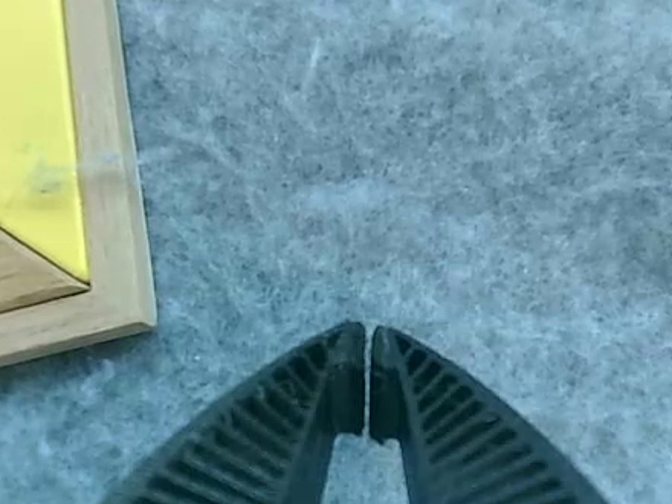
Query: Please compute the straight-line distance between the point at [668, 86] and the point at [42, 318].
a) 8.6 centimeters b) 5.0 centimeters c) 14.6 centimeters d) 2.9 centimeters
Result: c
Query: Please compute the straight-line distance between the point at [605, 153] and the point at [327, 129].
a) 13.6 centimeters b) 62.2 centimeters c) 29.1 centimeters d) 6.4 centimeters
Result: d
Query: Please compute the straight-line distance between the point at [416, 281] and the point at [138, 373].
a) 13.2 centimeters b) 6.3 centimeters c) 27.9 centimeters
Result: b
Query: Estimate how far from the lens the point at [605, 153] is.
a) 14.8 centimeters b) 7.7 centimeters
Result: a
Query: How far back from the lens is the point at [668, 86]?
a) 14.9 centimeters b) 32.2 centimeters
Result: a
